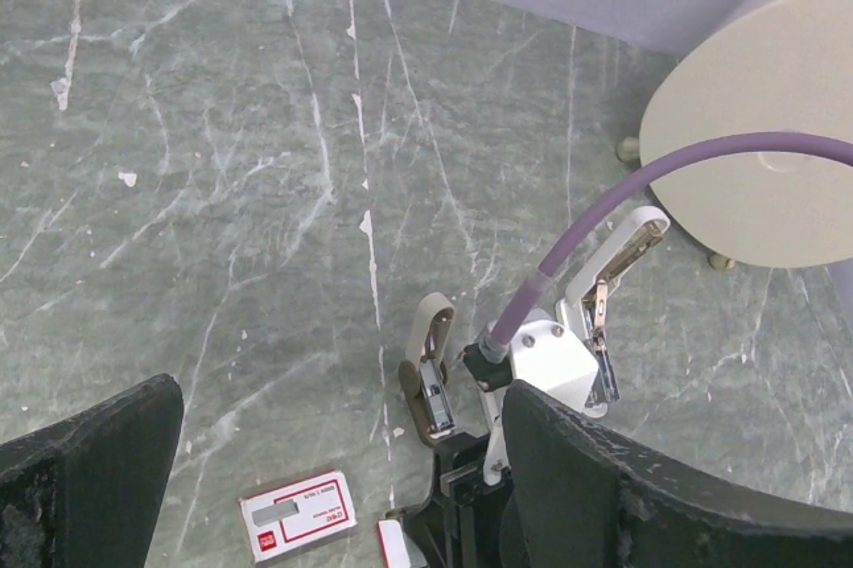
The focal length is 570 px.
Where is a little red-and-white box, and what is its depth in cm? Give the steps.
Location: (300, 511)
Edges: (249, 532), (350, 498)
Size in pixels = sqrt((350 - 249)**2 + (532 - 498)**2) = 107 px
Actual size ~ 6.6 cm
Depth = focal length * actual size / size in pixels = 570 * 6.6 / 107 = 35.2 cm
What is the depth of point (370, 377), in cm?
41.6
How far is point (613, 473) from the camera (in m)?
0.09
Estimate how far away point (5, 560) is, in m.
0.08
